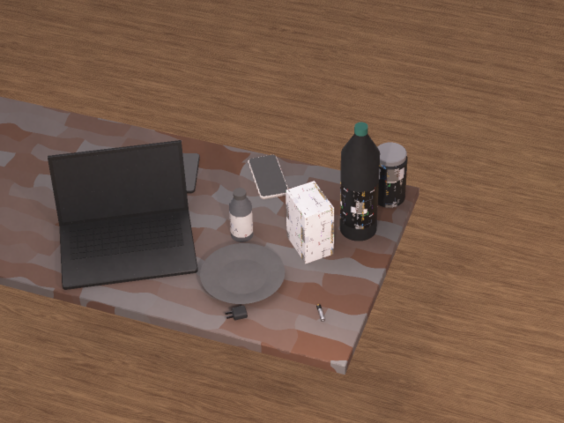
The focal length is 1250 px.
**Report the depth value at the phone at 268,176.
1) 1.58 m
2) 3.10 m
3) 0.80 m
4) 6.10 m**
2

**Between the box at 309,222 and the plate at 242,273, how far is it?
1) 0.20 m
2) 0.14 m**
1

**Going by depth from the camera, is the box at 309,222 the nearer one relative to the point at 221,128?
1) No
2) Yes**
2

**How far back from the lens is the plate at 242,273?
1) 1.33 m
2) 2.86 m
3) 0.62 m**
2

**How far away does the point at 215,292 sit from the point where this was shot?
1) 5.54 m
2) 1.42 m
3) 2.81 m**
3

**Please estimate how far the laptop at 122,214 lies from the point at 219,132.
1) 0.91 m
2) 1.65 m**
2

**Does the point at 219,132 appear closer to the camera than the laptop at 122,214 in this picture?
1) No
2) Yes**
1

**Is the point at 491,282 in excess of 8.5 m from the lens?
1) Yes
2) No**
2

